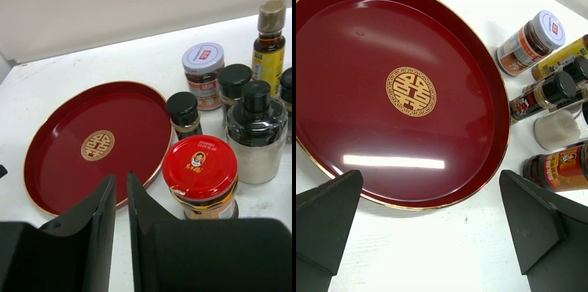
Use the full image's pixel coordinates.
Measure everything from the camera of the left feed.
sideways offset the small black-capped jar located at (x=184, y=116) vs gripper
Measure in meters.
I'd say 0.075 meters right.
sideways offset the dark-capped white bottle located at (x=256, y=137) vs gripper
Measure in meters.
I'd say 0.135 meters right.
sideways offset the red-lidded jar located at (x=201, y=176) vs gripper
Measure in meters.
I'd say 0.067 meters right.
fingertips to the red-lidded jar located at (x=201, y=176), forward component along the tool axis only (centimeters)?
About 3.3 centimeters, forward only.
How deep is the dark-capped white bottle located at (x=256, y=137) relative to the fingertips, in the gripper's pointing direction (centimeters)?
8.2 centimeters ahead.
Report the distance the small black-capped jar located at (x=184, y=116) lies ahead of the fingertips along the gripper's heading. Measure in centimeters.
Around 14.0 centimeters forward.
